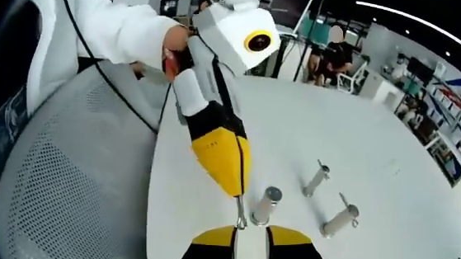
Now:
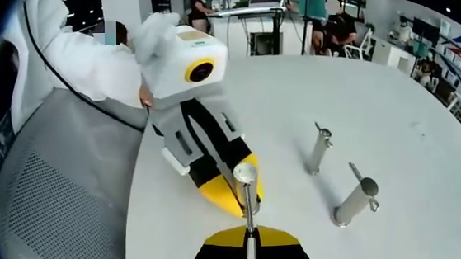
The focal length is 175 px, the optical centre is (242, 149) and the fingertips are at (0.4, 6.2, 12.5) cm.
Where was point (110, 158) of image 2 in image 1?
[125, 155]
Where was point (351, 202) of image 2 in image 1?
[337, 220]
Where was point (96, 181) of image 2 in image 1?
[109, 177]
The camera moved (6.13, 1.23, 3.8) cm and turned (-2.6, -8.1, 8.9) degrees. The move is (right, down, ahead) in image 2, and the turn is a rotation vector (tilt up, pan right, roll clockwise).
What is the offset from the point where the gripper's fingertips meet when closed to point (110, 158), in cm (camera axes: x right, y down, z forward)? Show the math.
Same point in image 1: (125, 155)
Lens distortion: too large to triangulate
Estimated depth ~ 22.0 cm
Right of the camera ~ -21.1 cm
Down from the camera ~ 1.5 cm
Offset = (right, down, depth) - fingertips = (-21.1, 1.5, 22.0) - (0.4, 6.2, 12.5) = (-21.5, -4.7, 9.5) cm
Is that point where the fingertips would close? no
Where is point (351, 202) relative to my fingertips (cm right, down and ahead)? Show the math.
Same point in image 1: (337, 220)
Lens distortion: too large to triangulate
Estimated depth ~ 13.2 cm
Right of the camera ~ 10.0 cm
Down from the camera ~ 4.8 cm
Offset = (right, down, depth) - fingertips = (10.0, 4.8, 13.2) - (0.4, 6.2, 12.5) = (9.6, -1.4, 0.7) cm
Is that point where the fingertips would close? no
